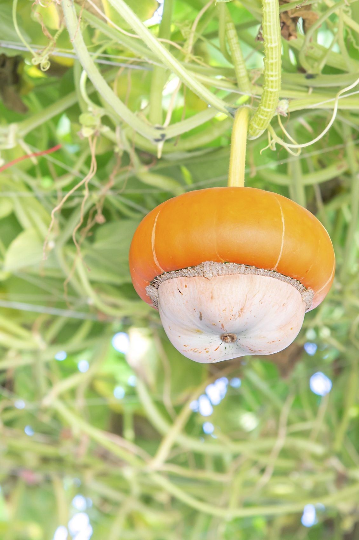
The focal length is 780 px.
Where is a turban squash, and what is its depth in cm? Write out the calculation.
Location: (231, 270)
Edges: (131, 269), (333, 272)
Span in pixels = √((333 - 131)² + (272 - 269)²) = 202 px
Real span ≈ 20.0 cm
Distance = focal length × real span / span in pixels = 780 × 20.0 / 202 = 77.2 cm
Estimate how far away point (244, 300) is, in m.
0.75
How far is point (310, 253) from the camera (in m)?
0.77
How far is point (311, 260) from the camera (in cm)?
77.4
